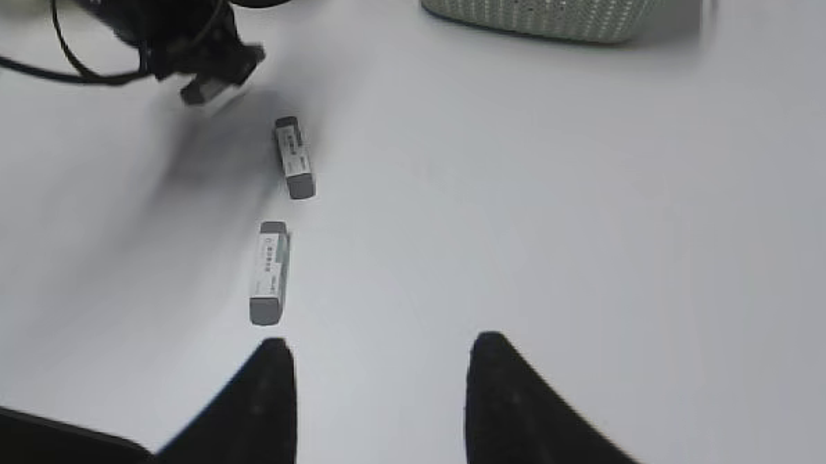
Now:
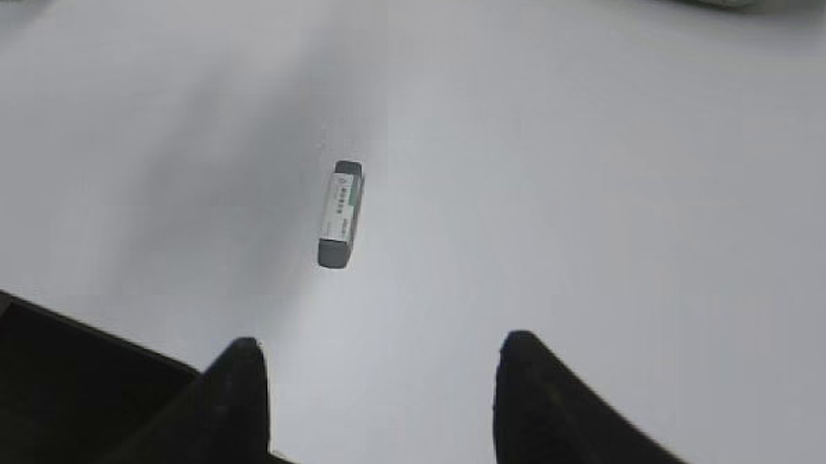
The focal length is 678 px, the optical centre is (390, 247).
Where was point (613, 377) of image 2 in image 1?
hidden
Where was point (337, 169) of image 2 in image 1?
[262, 230]
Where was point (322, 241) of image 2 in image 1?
[253, 300]
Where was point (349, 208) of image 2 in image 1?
[277, 265]
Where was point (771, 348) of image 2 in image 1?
[689, 347]
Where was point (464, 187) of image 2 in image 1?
[387, 233]
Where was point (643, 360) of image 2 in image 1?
[572, 375]
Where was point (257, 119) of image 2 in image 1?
[181, 193]
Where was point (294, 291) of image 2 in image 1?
[230, 353]
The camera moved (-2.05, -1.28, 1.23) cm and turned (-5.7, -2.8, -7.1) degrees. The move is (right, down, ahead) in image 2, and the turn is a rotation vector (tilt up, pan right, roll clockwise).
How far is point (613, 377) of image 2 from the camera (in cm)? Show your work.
Same point in image 1: hidden, so can't triangulate
Depth ≈ 32.4 cm
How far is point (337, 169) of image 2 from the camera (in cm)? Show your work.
Same point in image 1: (262, 230)
Lens distortion: small
Corrected for the turn = (262, 230) rotated by (5.7, 2.8, 7.1) degrees = (302, 149)
Shift in x = 302 - 337 = -35 px
Pixels from centre = 302 - 390 = -88 px
Depth = (focal length * move right - pixels from centre * move ahead) / shift = (678 * (-2.05) - (-88) * 1.23) / (-35) = (-1389.9 - (-108.24)) / (-35) = -1281.66 / (-35) = 36.6 cm
